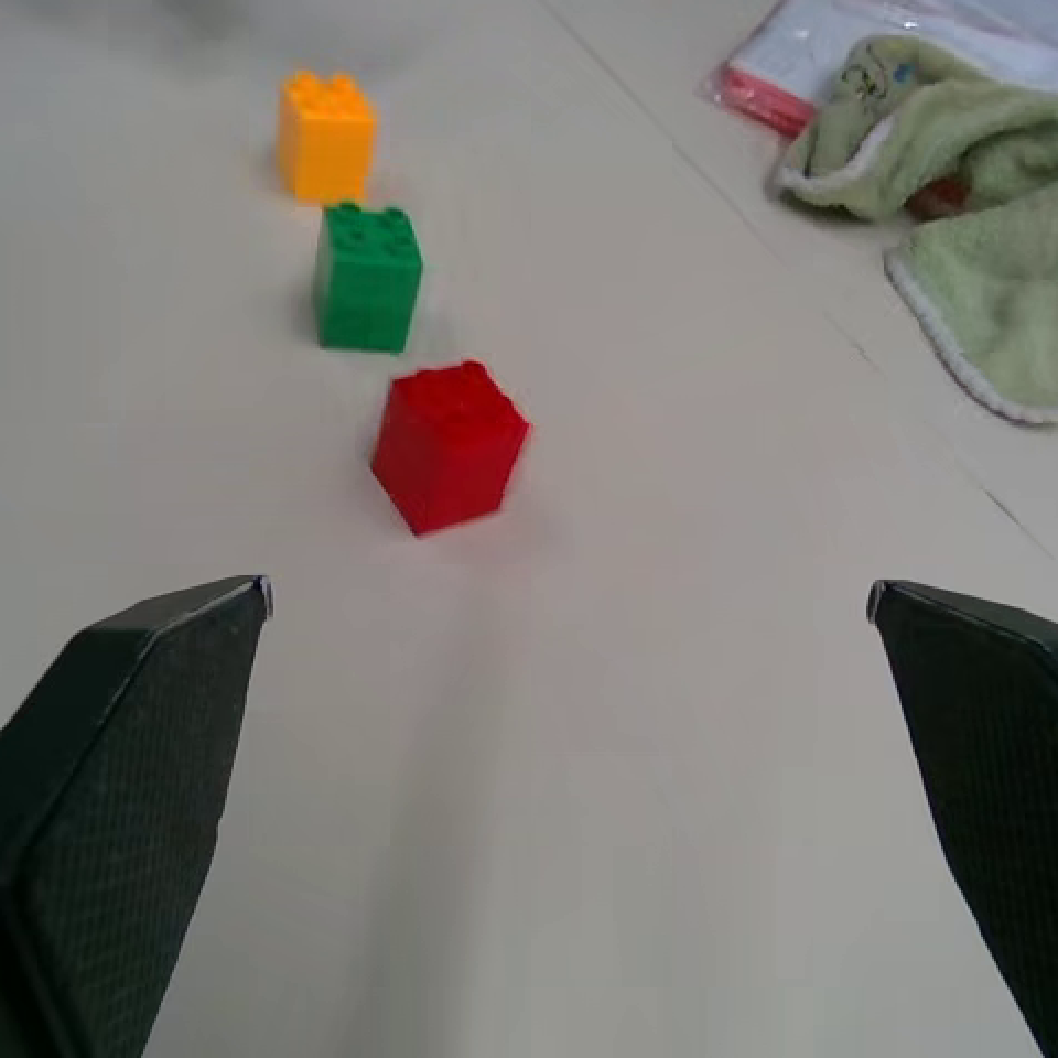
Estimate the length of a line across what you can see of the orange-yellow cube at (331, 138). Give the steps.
Real size ≈ 3.8 cm
Opposite edges: (279, 135), (374, 142)
Size in the image = √((374 − 279)² + (142 − 135)²) = 95 px
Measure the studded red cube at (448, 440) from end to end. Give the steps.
Real size ≈ 4.6 cm
Opposite edges: (427, 371), (472, 516)
Size in the image = √((472 − 427)² + (516 − 371)²) = 152 px
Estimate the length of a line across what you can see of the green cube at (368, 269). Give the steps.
Real size ≈ 4.6 cm
Opposite edges: (359, 348), (375, 213)
Size in the image = √((375 − 359)² + (348 − 213)²) = 136 px
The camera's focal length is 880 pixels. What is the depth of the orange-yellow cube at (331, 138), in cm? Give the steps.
Distance from the camera = focal length × real size ÷ size in the image = 880 × 3.8 ÷ 95 = 35.2 cm
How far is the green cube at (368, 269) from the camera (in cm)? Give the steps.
Distance from the camera = focal length × real size ÷ size in the image = 880 × 4.6 ÷ 136 = 29.8 cm
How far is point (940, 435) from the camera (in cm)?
38.7
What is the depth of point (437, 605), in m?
0.247
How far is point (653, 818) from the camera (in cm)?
21.9
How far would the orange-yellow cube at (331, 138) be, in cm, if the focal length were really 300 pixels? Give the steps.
Distance from the camera = focal length × real size ÷ size in the image = 300 × 3.8 ÷ 95 = 12.0 cm
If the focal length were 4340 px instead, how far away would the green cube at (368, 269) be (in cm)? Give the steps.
Distance from the camera = focal length × real size ÷ size in the image = 4340 × 4.6 ÷ 136 = 146.8 cm
